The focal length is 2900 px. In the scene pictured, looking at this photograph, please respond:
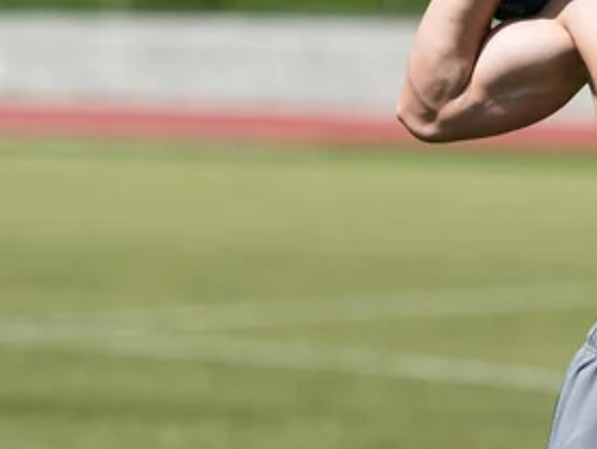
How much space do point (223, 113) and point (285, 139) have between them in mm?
3254

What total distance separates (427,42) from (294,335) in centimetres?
975

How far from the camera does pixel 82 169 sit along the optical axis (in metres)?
27.2

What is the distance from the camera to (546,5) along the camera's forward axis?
16.7 feet

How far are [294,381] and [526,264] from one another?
222 inches

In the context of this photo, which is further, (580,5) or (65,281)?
(65,281)

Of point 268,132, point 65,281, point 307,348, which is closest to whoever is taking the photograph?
point 307,348

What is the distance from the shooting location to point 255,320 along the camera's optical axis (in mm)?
15415

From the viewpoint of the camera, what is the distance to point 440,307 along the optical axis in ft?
52.2

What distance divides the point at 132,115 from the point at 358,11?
35.4ft

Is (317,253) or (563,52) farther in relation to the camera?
(317,253)

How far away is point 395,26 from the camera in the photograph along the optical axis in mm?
34380

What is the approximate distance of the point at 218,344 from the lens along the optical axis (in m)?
14.3

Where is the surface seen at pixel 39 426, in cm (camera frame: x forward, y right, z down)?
(1157, -102, 80)

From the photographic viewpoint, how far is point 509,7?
5.07 metres

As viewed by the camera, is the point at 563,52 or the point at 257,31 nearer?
the point at 563,52

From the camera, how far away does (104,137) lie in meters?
31.8

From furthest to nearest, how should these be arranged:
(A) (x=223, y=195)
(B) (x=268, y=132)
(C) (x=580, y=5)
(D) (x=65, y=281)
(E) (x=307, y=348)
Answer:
(B) (x=268, y=132)
(A) (x=223, y=195)
(D) (x=65, y=281)
(E) (x=307, y=348)
(C) (x=580, y=5)

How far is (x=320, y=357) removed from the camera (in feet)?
45.3

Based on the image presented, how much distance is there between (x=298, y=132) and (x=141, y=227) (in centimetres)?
1052

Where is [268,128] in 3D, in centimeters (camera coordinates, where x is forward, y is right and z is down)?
(3192, -33, -105)

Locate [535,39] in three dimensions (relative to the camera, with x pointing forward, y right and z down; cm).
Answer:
(500, 41, -32)

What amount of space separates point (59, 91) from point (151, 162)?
320 inches
